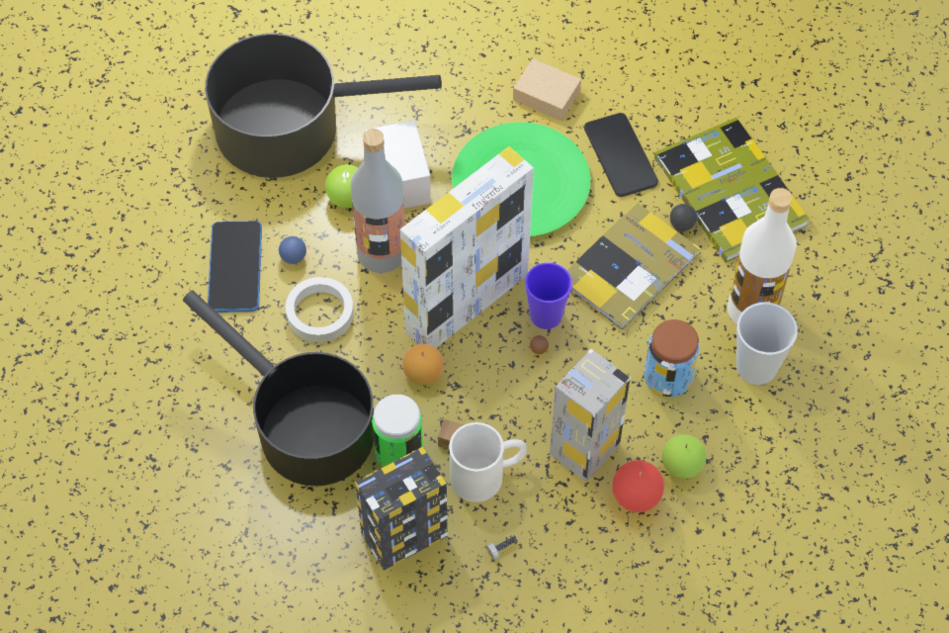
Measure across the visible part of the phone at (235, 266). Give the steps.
Physical size ≈ 7.7 cm
Opposite edges: (210, 265), (260, 267)
Size in pixels = √((260 - 210)² + (267 - 265)²) = 50 px
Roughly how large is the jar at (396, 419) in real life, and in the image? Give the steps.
Physical size ≈ 9.1 cm
Opposite edges: (395, 394), (399, 458)
Size in pixels = √((399 - 395)² + (458 - 394)²) = 64 px
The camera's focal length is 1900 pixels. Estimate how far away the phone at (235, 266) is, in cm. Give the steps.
Distance = focal length · physical size / size in pixels = 1900 · 7.7 / 50 = 292.6 cm
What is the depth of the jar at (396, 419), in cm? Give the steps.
Distance = focal length · physical size / size in pixels = 1900 · 9.1 / 64 = 270.2 cm
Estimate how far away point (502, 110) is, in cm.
305.4
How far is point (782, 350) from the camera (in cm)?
270.1
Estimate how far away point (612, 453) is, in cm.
274.4
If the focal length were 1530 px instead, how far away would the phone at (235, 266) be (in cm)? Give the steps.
Distance = focal length · physical size / size in pixels = 1530 · 7.7 / 50 = 235.6 cm
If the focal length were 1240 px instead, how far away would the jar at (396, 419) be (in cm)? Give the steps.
Distance = focal length · physical size / size in pixels = 1240 · 9.1 / 64 = 176.3 cm
